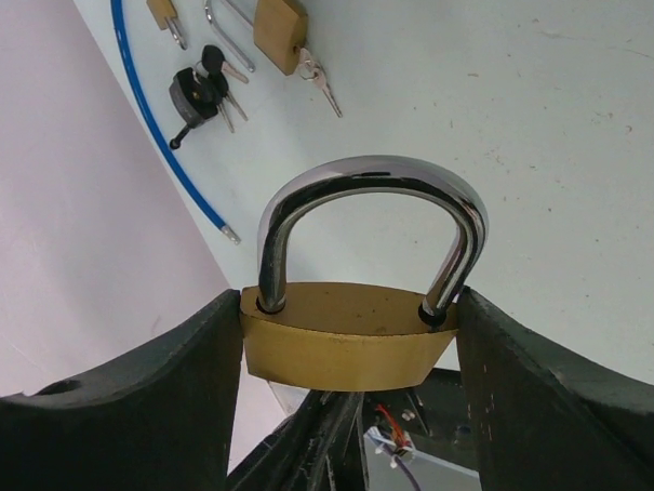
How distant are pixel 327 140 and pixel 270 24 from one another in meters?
0.103

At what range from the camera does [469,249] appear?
11.8cm

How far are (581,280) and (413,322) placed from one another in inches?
8.31

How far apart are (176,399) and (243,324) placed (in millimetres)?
48

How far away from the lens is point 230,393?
12.1 centimetres

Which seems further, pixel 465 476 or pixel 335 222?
pixel 465 476

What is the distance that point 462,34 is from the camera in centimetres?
27.6

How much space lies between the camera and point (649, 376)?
0.292m

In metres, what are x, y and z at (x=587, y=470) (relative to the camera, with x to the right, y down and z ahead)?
(0.036, 0.031, 0.062)

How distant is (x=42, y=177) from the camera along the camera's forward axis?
27.24 inches

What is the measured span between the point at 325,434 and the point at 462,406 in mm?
310

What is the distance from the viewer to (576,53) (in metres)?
0.235

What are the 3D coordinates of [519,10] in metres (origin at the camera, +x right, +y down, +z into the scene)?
(0.105, -0.128, 0.246)

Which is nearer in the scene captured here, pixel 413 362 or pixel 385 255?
pixel 413 362

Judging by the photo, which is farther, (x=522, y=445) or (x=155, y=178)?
(x=155, y=178)

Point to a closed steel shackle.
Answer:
(369, 185)

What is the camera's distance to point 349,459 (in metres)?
0.211

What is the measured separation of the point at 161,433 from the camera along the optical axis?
3.12 inches
